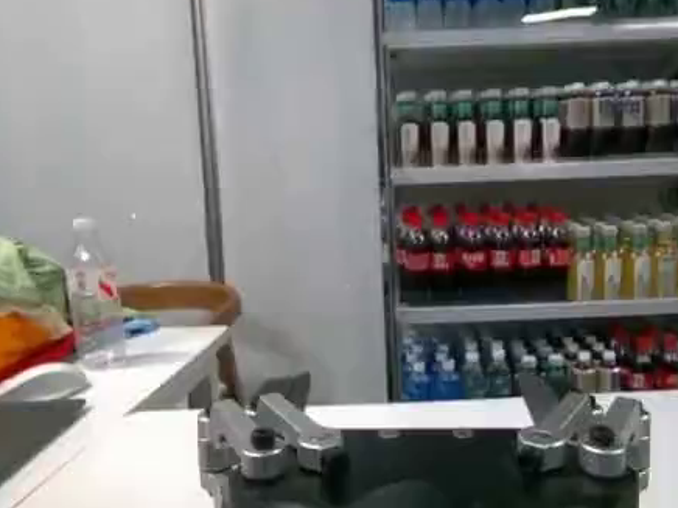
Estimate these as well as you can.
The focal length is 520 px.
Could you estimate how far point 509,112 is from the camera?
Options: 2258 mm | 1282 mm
1282 mm
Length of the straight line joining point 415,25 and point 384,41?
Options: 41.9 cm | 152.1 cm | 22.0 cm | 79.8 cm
22.0 cm
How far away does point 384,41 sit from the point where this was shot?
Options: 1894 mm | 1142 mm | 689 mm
1142 mm
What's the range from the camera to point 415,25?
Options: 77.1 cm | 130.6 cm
130.6 cm
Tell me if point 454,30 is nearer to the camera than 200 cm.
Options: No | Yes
Yes
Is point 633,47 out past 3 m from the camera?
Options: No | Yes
No
